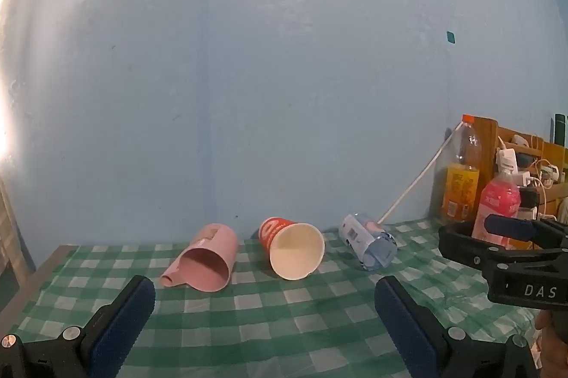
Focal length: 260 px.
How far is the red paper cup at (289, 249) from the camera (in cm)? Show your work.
Actual size ≈ 8.8 cm
Endpoints: (283, 278), (295, 222)
Size in the image = √((295 − 283)² + (278 − 222)²) = 57 px
Depth = focal length × actual size ÷ size in the image = 260 × 8.8 ÷ 57 = 40.1 cm
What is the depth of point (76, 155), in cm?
41.2
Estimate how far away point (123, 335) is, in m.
0.074
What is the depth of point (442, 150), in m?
0.529
